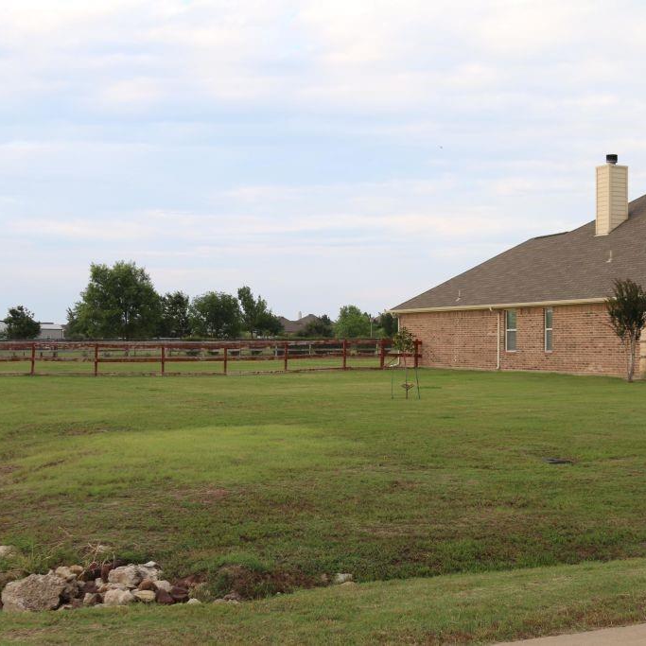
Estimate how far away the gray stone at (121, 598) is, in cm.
944.5
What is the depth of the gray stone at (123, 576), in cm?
1002.3
